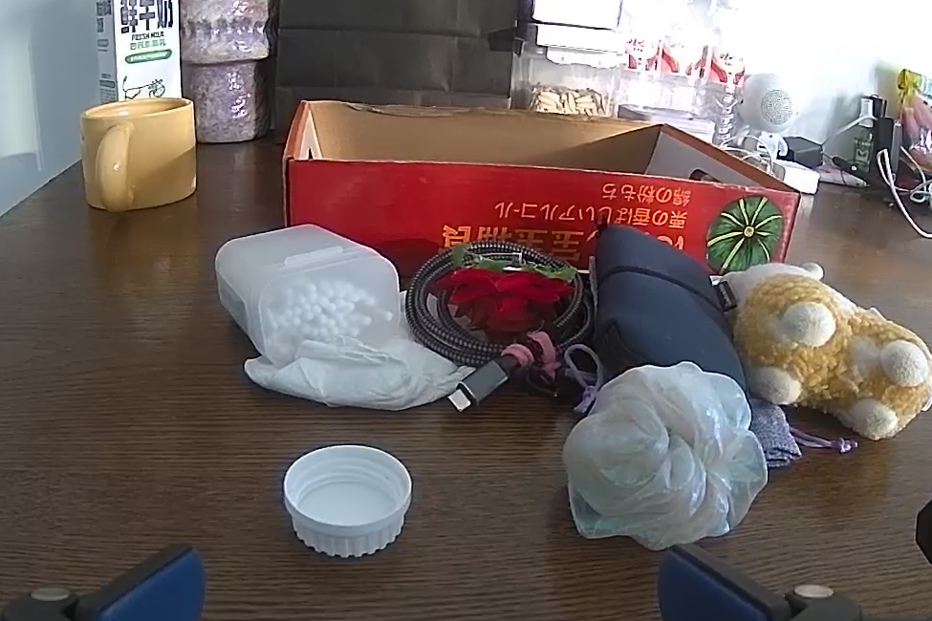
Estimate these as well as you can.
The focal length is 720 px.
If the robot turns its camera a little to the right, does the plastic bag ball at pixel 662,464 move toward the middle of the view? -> yes
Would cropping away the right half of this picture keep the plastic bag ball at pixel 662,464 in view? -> no
